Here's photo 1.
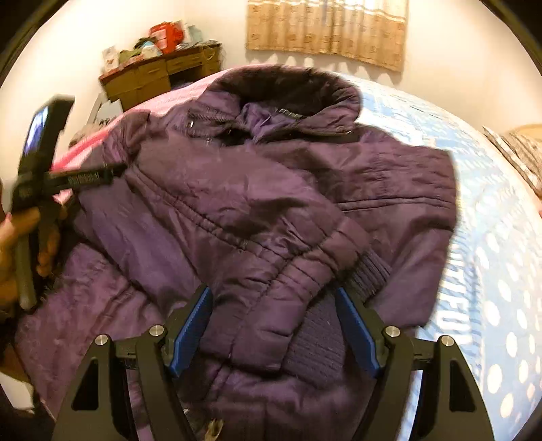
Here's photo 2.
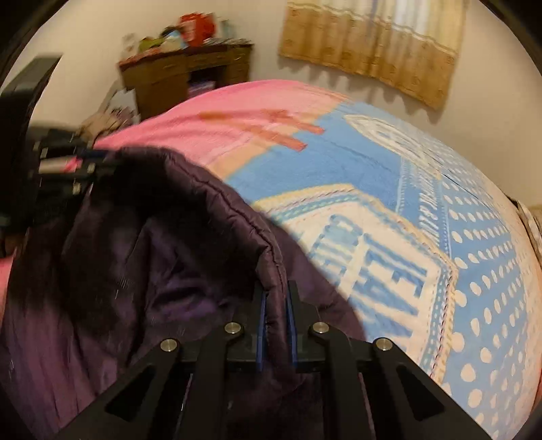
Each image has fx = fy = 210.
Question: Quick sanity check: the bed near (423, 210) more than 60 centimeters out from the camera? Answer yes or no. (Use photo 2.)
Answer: No.

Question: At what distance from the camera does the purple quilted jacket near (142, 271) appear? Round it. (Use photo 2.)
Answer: Approximately 16 centimeters.

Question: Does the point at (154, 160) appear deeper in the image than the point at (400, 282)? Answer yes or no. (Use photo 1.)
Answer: Yes.

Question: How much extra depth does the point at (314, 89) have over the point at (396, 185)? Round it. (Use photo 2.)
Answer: Approximately 40 centimeters.

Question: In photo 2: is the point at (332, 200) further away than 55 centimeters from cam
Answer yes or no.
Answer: No.

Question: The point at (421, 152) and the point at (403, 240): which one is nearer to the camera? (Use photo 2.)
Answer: The point at (403, 240).

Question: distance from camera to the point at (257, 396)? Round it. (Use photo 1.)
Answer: Approximately 7 centimeters.

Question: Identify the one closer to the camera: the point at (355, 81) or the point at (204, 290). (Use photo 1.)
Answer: The point at (204, 290).

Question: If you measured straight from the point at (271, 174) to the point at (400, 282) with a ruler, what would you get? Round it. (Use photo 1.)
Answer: Approximately 10 centimeters.

